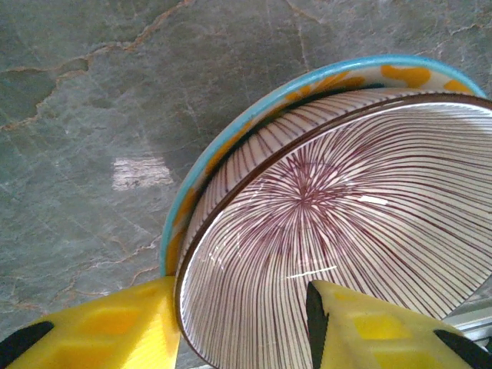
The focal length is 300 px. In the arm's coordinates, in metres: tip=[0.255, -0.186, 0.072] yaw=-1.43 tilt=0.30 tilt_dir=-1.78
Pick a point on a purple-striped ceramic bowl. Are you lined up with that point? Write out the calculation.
Purple-striped ceramic bowl: at (361, 191)
Going straight down, the gripper lands at: (225, 238)
Offset right in the picture ≈ 0.060 m
Offset up in the picture ≈ 0.008 m
Picture right, in the arm's axes = (cos(yaw), sin(yaw)) = (cos(-1.43), sin(-1.43)) = (0.140, -0.990)
Picture up, in the arm's axes = (-sin(yaw), cos(yaw)) = (0.990, 0.140)
Move = offset right × picture right + offset up × picture up = 0.060 × (0.140, -0.990) + 0.008 × (0.990, 0.140) = (0.016, -0.058) m
New position = tip + move = (0.255, -0.186) + (0.016, -0.058) = (0.271, -0.244) m
Distance to move = √(0.016² + (-0.058)²) = 0.060 m
Lined up (within 0.02 m)? 0.060 ≥ 0.02, so no
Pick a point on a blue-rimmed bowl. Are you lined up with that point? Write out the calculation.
Blue-rimmed bowl: at (383, 71)
Going straight down, the gripper lands at: (225, 238)
Offset right in the picture ≈ 0.041 m
Offset up in the picture ≈ 0.062 m
Picture right, in the arm's axes = (cos(yaw), sin(yaw)) = (cos(-1.43), sin(-1.43)) = (0.140, -0.990)
Picture up, in the arm's axes = (-sin(yaw), cos(yaw)) = (0.990, 0.140)
Move = offset right × picture right + offset up × picture up = 0.041 × (0.140, -0.990) + 0.062 × (0.990, 0.140) = (0.067, -0.032) m
New position = tip + move = (0.255, -0.186) + (0.067, -0.032) = (0.322, -0.218) m
Distance to move = √(0.067² + (-0.032)²) = 0.074 m
Lined up (within 0.02 m)? 0.074 ≥ 0.02, so no
